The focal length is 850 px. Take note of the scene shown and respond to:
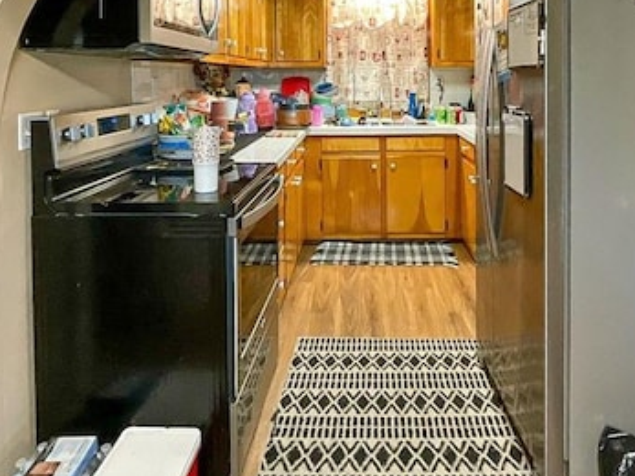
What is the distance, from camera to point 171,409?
252 cm

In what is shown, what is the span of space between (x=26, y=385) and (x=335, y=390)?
50.1 inches

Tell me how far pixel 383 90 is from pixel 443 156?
3.45ft

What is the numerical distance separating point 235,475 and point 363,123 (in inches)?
170

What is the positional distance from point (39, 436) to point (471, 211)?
11.9 ft

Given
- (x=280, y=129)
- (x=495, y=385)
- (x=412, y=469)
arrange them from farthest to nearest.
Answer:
(x=280, y=129) > (x=495, y=385) > (x=412, y=469)

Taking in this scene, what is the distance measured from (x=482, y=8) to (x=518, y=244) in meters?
1.10

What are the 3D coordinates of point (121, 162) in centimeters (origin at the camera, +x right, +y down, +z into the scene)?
(-72, -28, 312)

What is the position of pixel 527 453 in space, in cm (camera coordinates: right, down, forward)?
(67, 68, 272)

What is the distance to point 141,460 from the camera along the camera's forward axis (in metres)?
2.23

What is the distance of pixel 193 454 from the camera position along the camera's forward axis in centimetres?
229

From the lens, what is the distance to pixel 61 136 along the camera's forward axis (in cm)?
253

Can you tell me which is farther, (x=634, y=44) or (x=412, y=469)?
(x=412, y=469)

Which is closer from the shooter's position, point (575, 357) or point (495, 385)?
point (575, 357)

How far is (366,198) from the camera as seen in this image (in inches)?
244

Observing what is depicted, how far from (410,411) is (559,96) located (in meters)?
1.37

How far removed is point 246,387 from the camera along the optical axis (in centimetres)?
272

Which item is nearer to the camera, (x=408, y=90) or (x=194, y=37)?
(x=194, y=37)

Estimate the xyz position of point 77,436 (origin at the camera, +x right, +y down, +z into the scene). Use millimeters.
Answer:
(-702, 580, 2501)

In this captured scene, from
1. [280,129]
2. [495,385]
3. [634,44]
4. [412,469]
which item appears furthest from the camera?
[280,129]

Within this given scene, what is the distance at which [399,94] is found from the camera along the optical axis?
6887 millimetres

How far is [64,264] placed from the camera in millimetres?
2483

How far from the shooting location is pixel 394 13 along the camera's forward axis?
6728 mm
